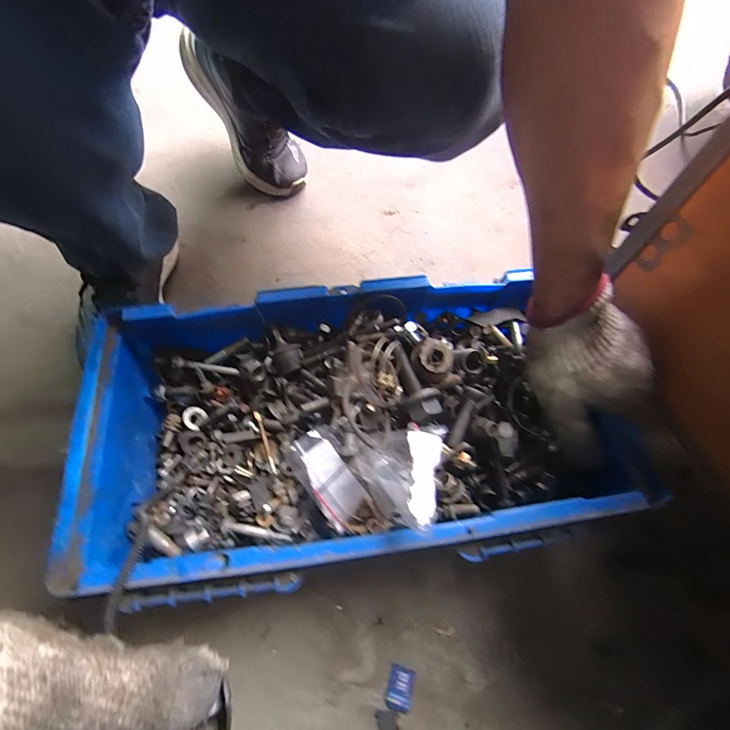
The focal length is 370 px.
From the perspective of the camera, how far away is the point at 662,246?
298 millimetres

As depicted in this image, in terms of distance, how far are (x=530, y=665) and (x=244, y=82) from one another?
2.367ft

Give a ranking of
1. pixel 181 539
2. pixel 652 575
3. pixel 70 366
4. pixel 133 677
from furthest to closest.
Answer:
pixel 70 366 → pixel 652 575 → pixel 181 539 → pixel 133 677

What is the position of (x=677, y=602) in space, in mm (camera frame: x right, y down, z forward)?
(297, 225, 350)

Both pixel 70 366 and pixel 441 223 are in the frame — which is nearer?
pixel 70 366

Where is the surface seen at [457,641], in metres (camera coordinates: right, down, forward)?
(0.092, 0.274, 0.366)

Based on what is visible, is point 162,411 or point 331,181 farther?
point 331,181

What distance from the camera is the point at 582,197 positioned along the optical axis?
229 mm

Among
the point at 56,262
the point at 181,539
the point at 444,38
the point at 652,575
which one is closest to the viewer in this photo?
the point at 444,38

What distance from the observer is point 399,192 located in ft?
2.057

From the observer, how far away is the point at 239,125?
557 mm

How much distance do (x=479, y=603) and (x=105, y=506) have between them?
360mm

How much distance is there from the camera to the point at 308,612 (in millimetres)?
372

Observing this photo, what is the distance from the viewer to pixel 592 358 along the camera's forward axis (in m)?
0.279

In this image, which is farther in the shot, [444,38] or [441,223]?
[441,223]

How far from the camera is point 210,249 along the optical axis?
1.841 feet

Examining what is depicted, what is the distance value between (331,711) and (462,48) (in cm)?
54.2

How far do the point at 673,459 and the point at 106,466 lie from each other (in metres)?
0.505

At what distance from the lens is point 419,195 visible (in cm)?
62.5

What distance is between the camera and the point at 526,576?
39.1cm

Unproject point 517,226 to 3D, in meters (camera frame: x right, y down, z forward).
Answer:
(0.249, -0.228, 0.604)

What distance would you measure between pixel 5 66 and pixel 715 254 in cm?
40.9

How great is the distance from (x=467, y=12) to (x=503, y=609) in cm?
50.5
